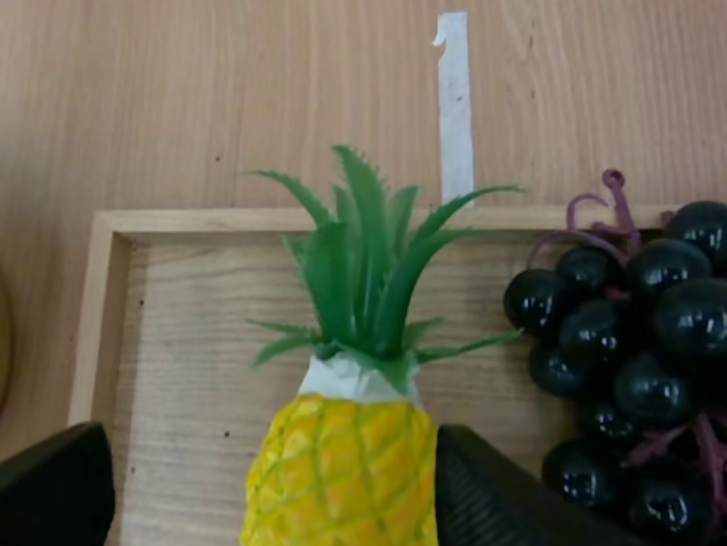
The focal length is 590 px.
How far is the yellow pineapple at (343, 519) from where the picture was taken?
Roughly 5.3 inches.

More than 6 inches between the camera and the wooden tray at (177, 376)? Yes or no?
yes

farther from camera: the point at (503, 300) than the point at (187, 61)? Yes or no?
no

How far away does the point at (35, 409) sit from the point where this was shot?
I'd say 8.5 inches.

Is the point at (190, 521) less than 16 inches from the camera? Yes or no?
yes

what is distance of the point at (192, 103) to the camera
Close to 9.5 inches.

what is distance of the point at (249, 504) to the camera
Looks like 6.1 inches.

